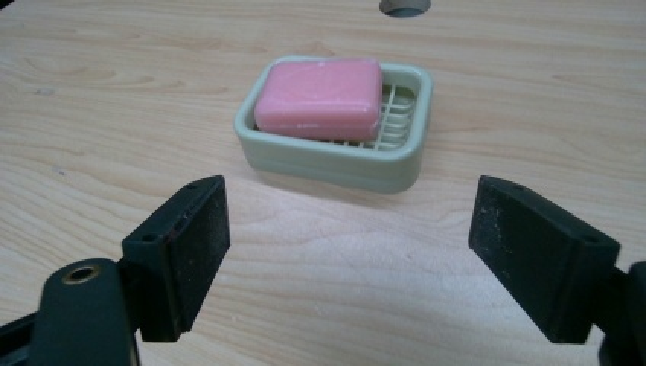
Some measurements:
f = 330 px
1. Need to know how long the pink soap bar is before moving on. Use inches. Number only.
3.0
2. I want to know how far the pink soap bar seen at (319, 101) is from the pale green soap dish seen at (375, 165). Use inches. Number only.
2.0
